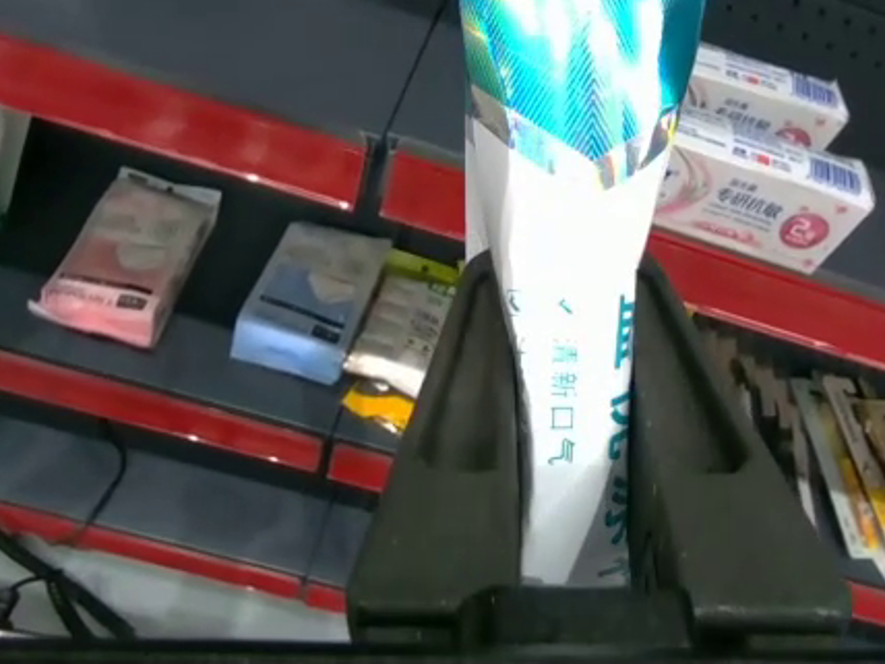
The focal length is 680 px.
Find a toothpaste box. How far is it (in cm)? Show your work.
Position in the image: (764, 197)
Edges: (748, 253), (783, 140)
Apparent span = √((783 − 748)² + (253 − 140)²) = 118 px
True span ≈ 6.9 cm
Depth = focal length × true span / apparent span = 680 × 6.9 / 118 = 39.8 cm
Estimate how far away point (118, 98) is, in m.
0.394
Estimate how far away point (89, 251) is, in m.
0.756
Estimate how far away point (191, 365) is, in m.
0.748
